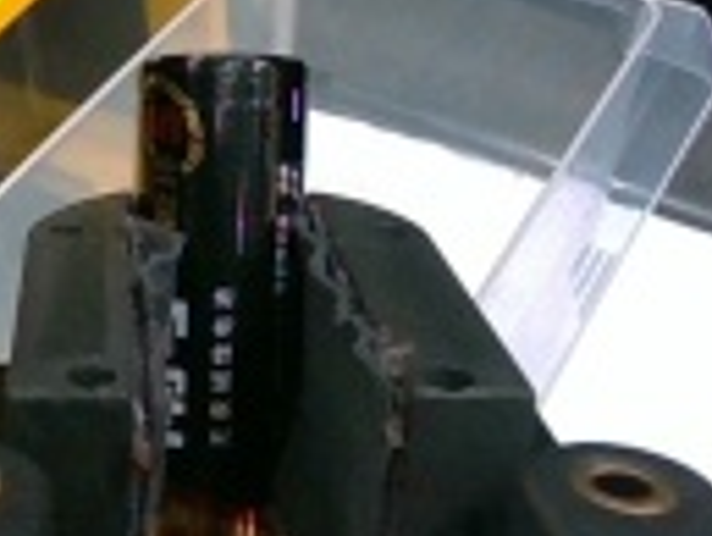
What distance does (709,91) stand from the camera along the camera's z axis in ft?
0.660

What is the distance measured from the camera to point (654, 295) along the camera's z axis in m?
0.559

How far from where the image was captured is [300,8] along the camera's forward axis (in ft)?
0.766

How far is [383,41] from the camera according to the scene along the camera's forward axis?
9.06 inches

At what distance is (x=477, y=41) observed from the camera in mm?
221

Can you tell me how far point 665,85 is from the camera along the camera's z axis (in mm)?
196

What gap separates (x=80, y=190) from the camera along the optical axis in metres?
0.189

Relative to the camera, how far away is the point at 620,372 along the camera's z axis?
0.528 m

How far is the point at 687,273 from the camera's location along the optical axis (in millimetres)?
568
